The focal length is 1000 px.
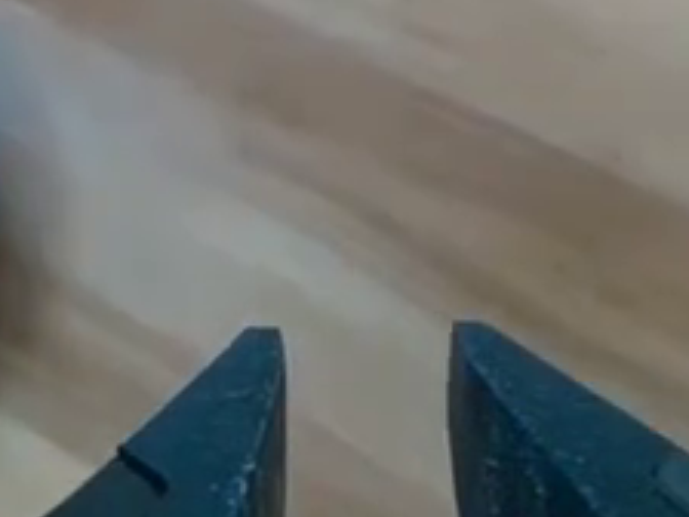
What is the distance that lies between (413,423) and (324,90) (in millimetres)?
111

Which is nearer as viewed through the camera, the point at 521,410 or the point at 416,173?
the point at 521,410

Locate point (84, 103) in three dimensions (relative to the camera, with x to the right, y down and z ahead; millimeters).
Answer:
(-91, -54, 340)

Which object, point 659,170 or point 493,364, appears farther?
point 659,170

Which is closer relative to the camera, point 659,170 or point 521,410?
point 521,410

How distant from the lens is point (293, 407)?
32.9 cm

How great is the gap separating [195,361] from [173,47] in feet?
0.35

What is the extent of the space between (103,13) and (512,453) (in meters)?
0.29

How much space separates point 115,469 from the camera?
0.232 ft

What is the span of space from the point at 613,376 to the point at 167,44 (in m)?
0.18

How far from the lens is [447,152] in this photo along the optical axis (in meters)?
0.32

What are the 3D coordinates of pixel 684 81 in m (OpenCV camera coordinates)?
(0.103, -0.054, 0.307)

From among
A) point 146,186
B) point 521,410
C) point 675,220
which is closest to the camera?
point 521,410

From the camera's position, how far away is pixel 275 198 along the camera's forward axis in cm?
32.9

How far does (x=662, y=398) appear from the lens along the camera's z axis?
30.9 cm

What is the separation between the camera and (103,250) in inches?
13.37

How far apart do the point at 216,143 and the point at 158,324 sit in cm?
6.5

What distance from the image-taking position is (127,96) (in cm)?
33.7

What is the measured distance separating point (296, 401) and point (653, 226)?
4.90 inches

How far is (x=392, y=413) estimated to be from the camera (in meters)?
0.32

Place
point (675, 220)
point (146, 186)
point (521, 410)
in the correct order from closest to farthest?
point (521, 410) < point (675, 220) < point (146, 186)

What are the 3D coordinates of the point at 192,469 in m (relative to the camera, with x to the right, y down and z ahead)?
(-0.011, 0.015, 0.072)

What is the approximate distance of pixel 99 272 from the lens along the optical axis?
0.34m
